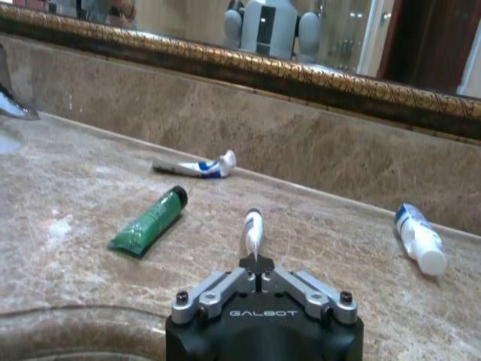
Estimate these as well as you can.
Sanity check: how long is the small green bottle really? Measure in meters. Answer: 0.095
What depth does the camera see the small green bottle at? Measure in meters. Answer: 0.224
